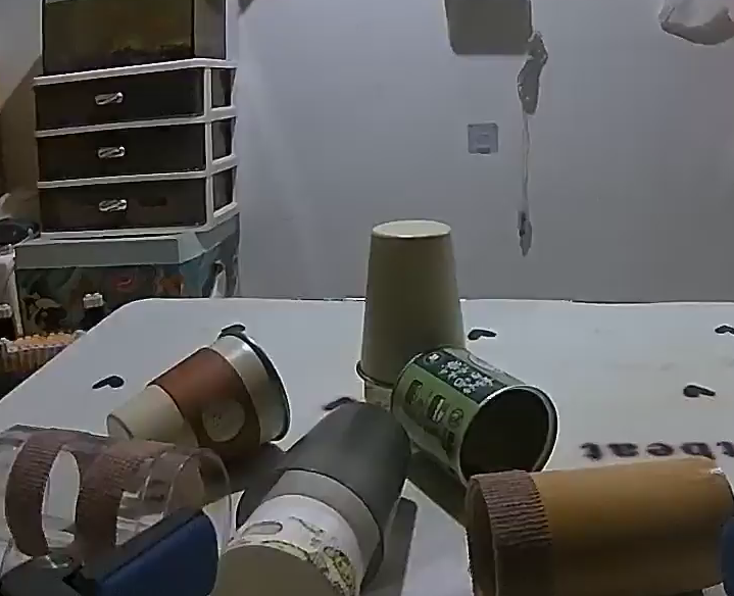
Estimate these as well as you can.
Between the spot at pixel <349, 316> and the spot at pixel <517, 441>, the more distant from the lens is the spot at pixel <349, 316>.
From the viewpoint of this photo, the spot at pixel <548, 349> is 704 mm away.
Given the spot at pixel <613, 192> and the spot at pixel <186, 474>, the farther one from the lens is the spot at pixel <613, 192>.
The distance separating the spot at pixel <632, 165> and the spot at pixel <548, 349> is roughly 803 mm.
